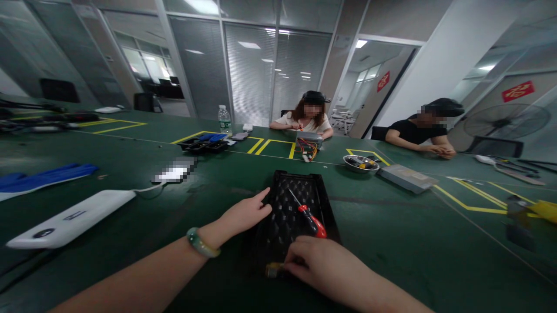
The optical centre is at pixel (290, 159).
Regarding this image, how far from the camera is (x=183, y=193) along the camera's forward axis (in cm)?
39.4

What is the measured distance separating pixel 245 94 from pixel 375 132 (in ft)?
10.118

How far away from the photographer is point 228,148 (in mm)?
731

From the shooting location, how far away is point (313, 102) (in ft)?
3.320

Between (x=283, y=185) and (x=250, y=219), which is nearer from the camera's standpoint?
(x=250, y=219)

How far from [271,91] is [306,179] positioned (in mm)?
3032

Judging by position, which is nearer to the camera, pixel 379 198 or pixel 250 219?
pixel 250 219

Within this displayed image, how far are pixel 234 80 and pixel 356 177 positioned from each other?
11.799 ft

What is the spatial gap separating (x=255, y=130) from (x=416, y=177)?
1.210 m

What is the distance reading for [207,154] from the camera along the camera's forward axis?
25.69 inches

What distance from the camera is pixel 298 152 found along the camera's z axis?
762mm

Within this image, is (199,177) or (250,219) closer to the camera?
(250,219)

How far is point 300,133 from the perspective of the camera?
34.22 inches

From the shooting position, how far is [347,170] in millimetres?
643

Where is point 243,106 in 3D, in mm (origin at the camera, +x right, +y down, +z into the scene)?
(-1168, -1743, 3348)

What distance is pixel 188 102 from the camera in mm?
3737

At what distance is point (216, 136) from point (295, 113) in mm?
726

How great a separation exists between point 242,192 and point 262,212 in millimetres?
151

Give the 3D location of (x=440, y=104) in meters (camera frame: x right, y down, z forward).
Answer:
(1.191, -0.584, 1.072)

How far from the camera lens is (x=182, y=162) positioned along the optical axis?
0.547 m

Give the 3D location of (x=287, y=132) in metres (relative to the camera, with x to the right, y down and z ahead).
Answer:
(-0.029, -0.315, 1.221)
